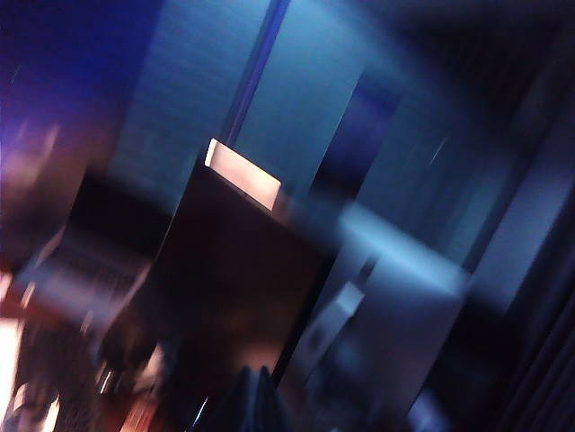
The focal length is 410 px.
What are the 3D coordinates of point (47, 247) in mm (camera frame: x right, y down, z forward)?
(-734, 97, 1228)

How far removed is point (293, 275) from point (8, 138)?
4.067ft

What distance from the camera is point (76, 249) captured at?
1247 millimetres

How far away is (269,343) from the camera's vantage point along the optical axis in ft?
2.274

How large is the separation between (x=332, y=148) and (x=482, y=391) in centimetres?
128.0

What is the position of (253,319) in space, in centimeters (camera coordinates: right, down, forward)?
(-7.1, 19.1, 75.0)

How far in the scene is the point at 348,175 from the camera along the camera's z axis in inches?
82.99

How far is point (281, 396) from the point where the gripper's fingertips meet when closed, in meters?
1.220

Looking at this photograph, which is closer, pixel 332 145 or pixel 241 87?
pixel 241 87

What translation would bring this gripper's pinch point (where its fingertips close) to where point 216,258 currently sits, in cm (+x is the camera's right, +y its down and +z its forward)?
(-16.2, 6.2, 82.6)

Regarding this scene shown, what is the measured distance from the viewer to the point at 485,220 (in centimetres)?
279.8

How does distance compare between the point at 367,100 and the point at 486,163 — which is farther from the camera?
the point at 486,163

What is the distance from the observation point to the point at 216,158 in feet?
3.456

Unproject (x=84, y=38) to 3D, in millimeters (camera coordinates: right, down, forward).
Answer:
(-705, -598, 1392)

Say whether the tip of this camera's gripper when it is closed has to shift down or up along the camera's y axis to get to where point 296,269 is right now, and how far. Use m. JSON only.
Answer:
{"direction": "down", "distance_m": 0.055}

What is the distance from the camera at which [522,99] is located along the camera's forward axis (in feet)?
8.295

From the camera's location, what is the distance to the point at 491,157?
8.510 feet

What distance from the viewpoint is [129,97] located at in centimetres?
151.8

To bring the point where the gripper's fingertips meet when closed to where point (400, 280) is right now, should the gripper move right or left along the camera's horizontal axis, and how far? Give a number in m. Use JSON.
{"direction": "right", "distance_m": 0.332}

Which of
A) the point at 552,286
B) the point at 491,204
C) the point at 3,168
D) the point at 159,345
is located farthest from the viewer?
the point at 491,204

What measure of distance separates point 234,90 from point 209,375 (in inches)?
47.22

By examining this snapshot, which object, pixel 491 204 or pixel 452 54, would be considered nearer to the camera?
pixel 452 54

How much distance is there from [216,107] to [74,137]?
0.536 metres

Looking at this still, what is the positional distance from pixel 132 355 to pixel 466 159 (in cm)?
220.2

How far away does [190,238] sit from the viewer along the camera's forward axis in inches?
42.29

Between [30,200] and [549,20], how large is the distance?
9.370ft

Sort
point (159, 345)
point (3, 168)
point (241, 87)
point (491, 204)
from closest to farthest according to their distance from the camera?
point (159, 345)
point (3, 168)
point (241, 87)
point (491, 204)
